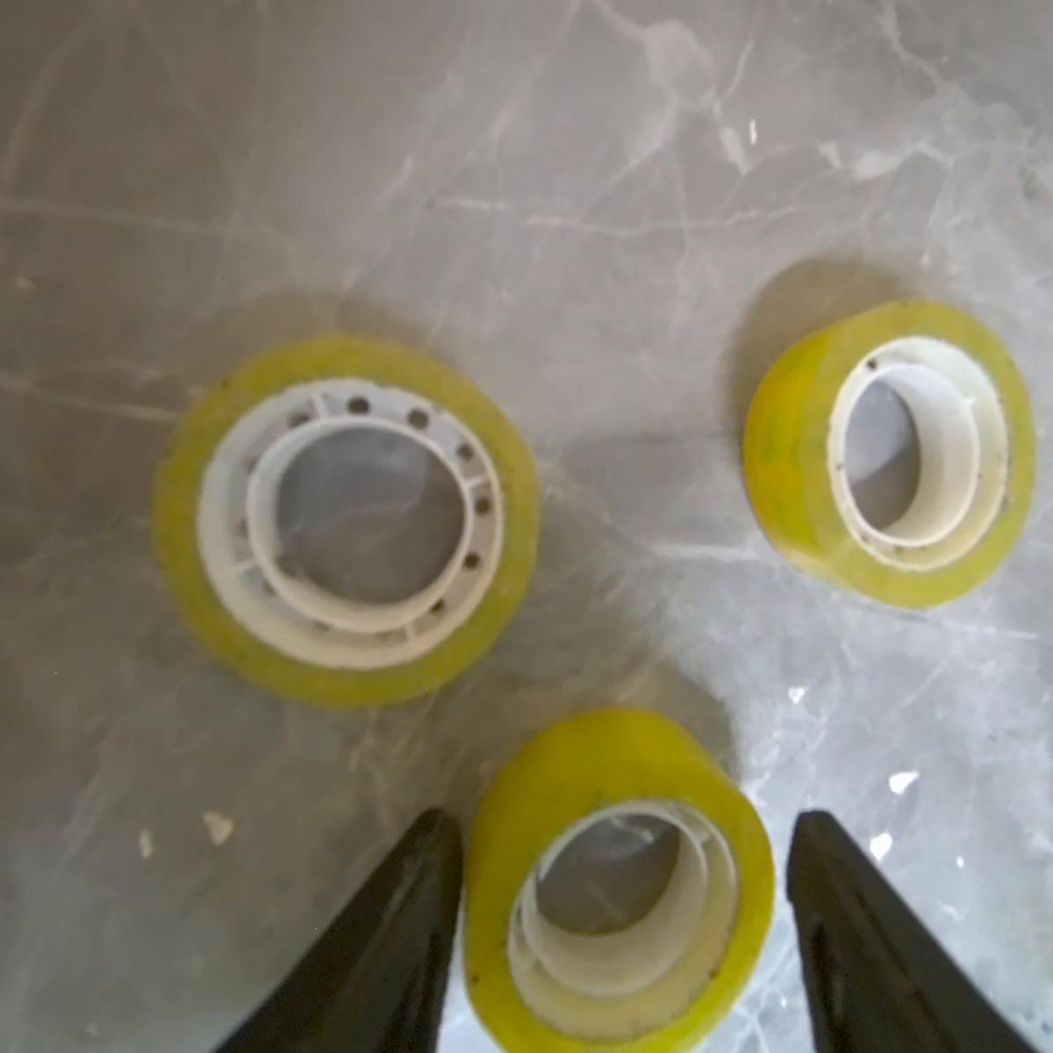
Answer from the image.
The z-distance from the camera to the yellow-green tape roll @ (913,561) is 0.099 m.
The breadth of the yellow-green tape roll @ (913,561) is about 0.050 m.
